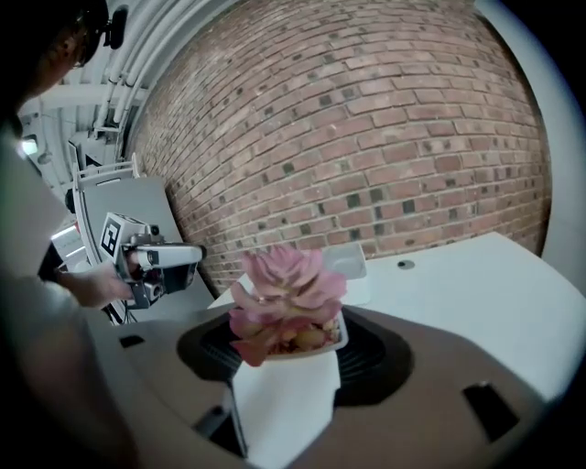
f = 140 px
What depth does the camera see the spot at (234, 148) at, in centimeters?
about 50.1 cm
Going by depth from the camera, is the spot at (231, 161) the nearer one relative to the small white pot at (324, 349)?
no
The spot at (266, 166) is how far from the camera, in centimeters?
about 48.5 cm
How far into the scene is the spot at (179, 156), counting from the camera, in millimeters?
about 622 mm
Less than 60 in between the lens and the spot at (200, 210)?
yes
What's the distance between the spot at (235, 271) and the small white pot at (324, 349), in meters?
about 0.808 m
